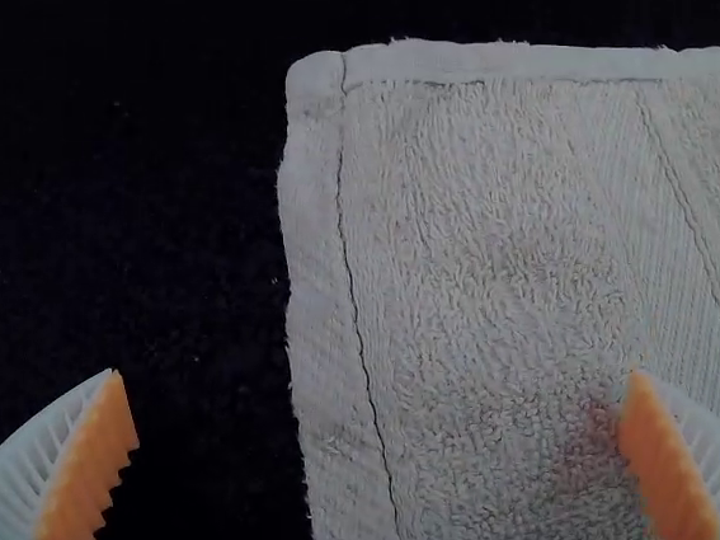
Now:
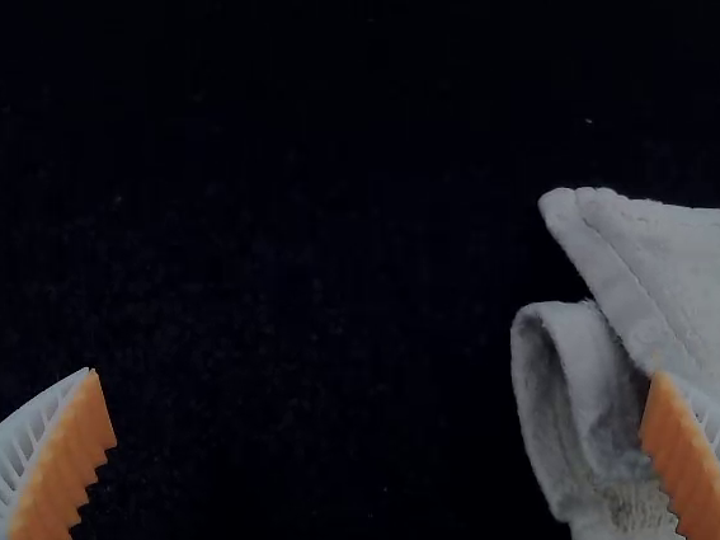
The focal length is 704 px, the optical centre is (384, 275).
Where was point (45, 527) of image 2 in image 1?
on the gripper
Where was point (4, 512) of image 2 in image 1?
on the gripper
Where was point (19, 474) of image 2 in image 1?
on the gripper
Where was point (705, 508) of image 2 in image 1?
on the gripper
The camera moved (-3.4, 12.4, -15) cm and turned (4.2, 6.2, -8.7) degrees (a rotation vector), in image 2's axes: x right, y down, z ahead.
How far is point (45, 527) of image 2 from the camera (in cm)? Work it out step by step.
Match in image 1: it moves with the camera, so can't triangulate
Depth ≈ 8.5 cm
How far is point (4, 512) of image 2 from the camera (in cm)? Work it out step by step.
Match in image 1: it moves with the camera, so can't triangulate
Depth ≈ 7.6 cm
